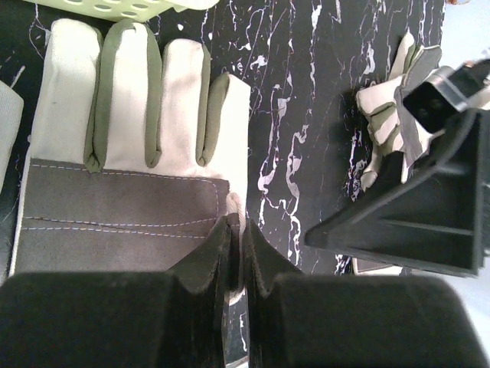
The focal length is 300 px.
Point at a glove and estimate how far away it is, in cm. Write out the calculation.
Position in the image: (136, 162)
Edges: (30, 145), (246, 153)
Apparent size = sqrt((246 - 30)^2 + (153 - 145)^2) = 216 px
True size ≈ 13.2 cm
Depth = focal length * true size / apparent size = 300 * 13.2 / 216 = 18.3 cm
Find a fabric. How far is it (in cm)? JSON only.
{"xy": [11, 101], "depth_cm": 15.0}
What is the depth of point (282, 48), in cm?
28.7
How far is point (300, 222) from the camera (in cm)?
33.6
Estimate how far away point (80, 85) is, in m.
0.167
